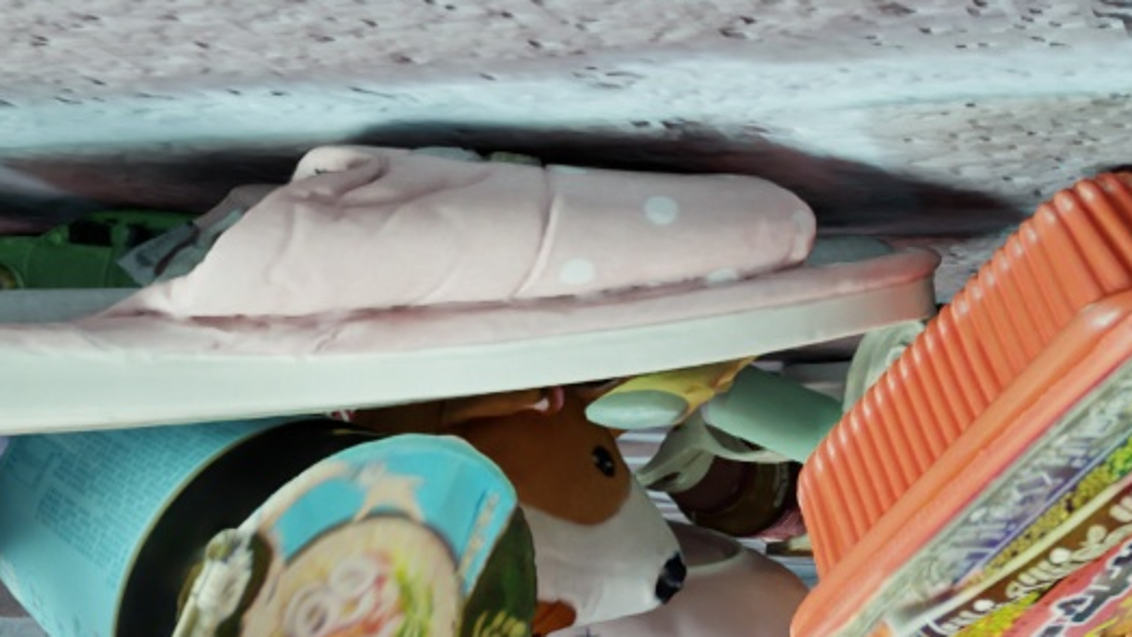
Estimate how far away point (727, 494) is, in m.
0.897
